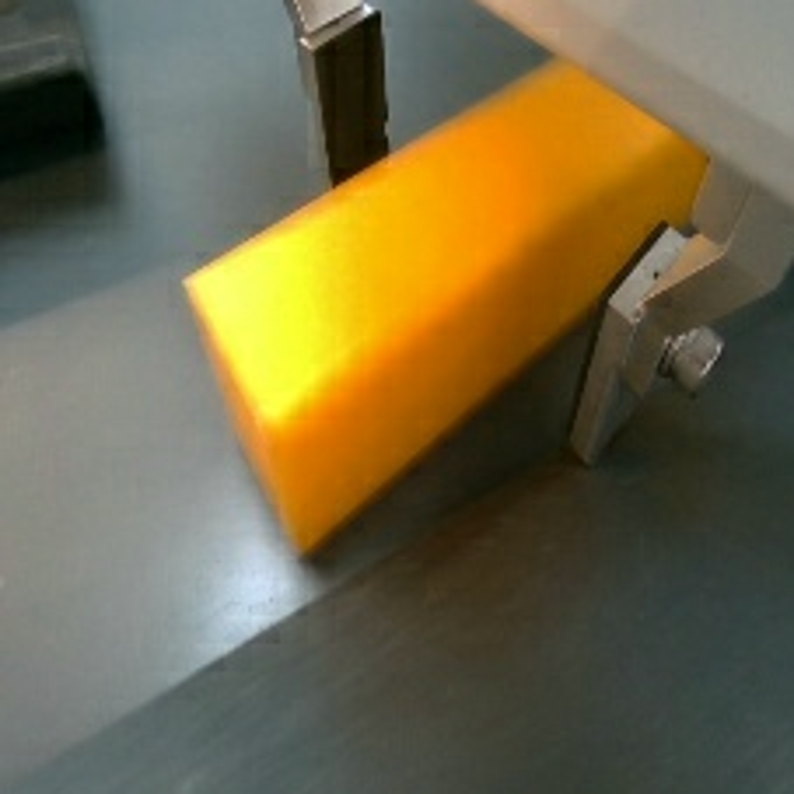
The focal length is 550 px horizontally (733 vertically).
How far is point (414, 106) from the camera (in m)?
0.200
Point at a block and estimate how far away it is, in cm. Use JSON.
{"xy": [351, 334], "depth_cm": 10.1}
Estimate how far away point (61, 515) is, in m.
0.132
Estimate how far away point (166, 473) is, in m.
0.139
